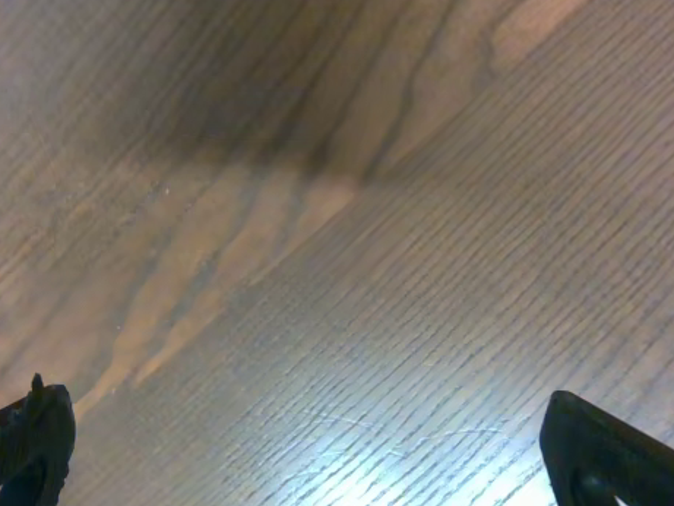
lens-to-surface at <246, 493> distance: 218 mm.
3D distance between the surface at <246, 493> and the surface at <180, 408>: 50 mm.
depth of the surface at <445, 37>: 214 mm.
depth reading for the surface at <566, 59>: 211 mm.
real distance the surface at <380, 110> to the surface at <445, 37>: 43 mm.
